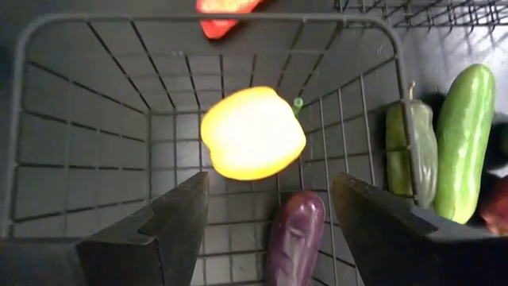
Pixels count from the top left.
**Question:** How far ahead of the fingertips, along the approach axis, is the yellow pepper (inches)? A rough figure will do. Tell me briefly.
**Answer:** About 3 inches along the axis.

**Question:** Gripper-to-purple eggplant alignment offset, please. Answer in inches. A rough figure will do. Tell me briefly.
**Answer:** That's 1 inch to the right and 4 inches down.

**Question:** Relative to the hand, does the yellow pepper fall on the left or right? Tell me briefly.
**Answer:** It's left for the yellow pepper.

